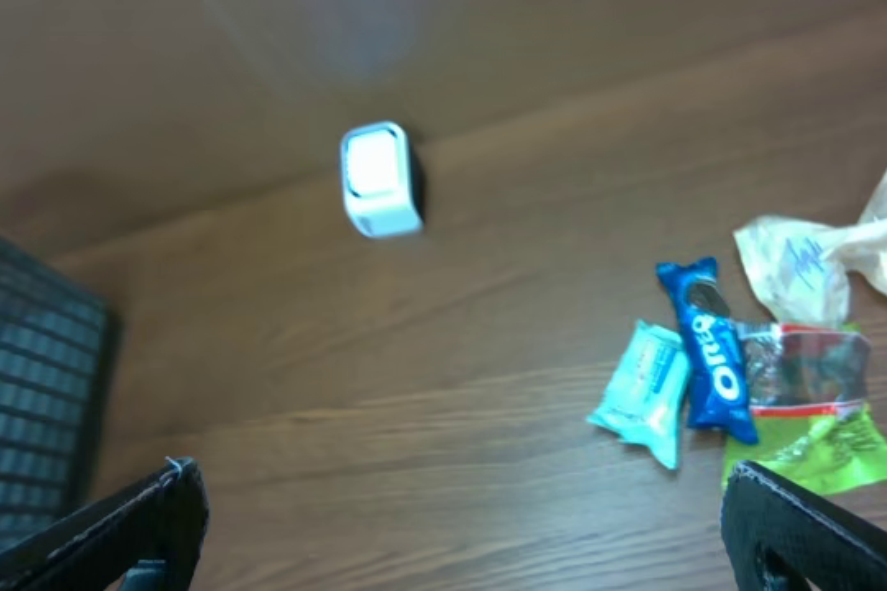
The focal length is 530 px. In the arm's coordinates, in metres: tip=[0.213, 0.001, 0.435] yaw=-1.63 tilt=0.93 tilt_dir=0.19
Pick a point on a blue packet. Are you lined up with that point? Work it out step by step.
Blue packet: at (705, 322)
Going straight down, the gripper lands at: (621, 541)
Error right in the picture ≈ 0.098 m
Error up in the picture ≈ 0.180 m
Picture right, in the arm's axes = (cos(yaw), sin(yaw)) = (cos(-1.63), sin(-1.63)) = (-0.059, -0.998)
Picture up, in the arm's axes = (-sin(yaw), cos(yaw)) = (0.998, -0.059)
Move = error right * picture right + error up * picture up = 0.098 * (-0.059, -0.998) + 0.180 * (0.998, -0.059) = (0.174, -0.108) m
New position = tip + move = (0.213, 0.001) + (0.174, -0.108) = (0.387, -0.107) m
Length of the move = sqrt(0.174^2 + (-0.108)^2) = 0.205 m
Lined up (within 0.02 m)? 0.205 >= 0.02, so no
